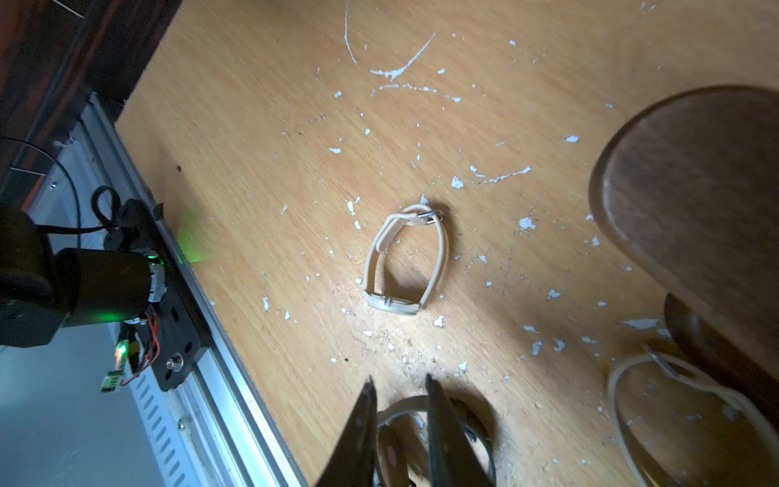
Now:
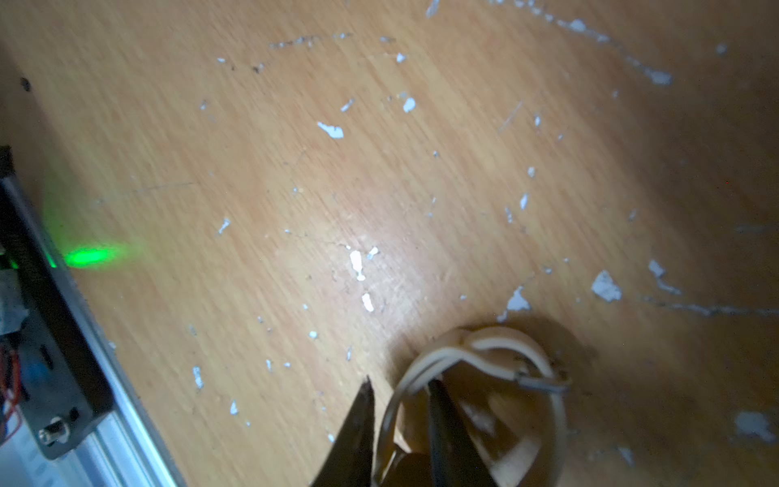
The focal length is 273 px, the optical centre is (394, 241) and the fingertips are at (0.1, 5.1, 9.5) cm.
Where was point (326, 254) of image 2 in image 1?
[336, 207]
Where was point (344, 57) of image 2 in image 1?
[339, 119]
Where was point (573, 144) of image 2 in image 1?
[432, 129]
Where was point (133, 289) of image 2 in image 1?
[229, 262]
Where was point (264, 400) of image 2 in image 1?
[305, 302]
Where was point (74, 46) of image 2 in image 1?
[209, 144]
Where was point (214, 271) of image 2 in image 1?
[277, 235]
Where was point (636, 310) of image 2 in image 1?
[470, 188]
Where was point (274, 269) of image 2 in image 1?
[310, 223]
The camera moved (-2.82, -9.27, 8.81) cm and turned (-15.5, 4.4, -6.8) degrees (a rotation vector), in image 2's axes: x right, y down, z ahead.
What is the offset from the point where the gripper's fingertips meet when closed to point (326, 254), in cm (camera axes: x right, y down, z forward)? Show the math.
Match in image 1: (336, 207)
Lens distortion: small
With the camera's turn undone = (336, 207) rotated by (15.5, -4.4, 6.8) degrees = (318, 117)
Parallax in y = 117 - 254 = -137 px
Pixels from centre = 117 - 241 = -124 px
Depth = (focal length * move down - pixels from centre * move ahead) / parallax = (273 * (-9.27) - (-124) * 8.81) / (-137) = (-2530.71 - (-1092.44)) / (-137) = -1438.27 / (-137) = 10.5 cm
Right of the camera = (x - centre x) * depth / focal length = (326 - 394) * 10.5 / 273 = -2.6 cm
Down from the camera = (y - centre y) * depth / focal length = (254 - 241) * 10.5 / 273 = 0.5 cm
From the fingertips = (right, down, depth) - fingertips = (-2.6, 0.5, 10.5) - (0.1, 5.1, 9.5) = (-2.7, -4.6, 1.0) cm
Between the fingers? no
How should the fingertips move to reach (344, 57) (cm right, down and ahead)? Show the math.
Match in image 1: (339, 119)
Lens distortion: small, but non-square pixels can throw off triangulation
Depth by eye ~ 9.9 cm
Right of the camera ~ -1.8 cm
Down from the camera ~ -6.3 cm
From the fingertips = (right, down, depth) - fingertips = (-1.8, -6.3, 9.9) - (0.1, 5.1, 9.5) = (-1.9, -11.4, 0.4) cm
Between the fingers? no
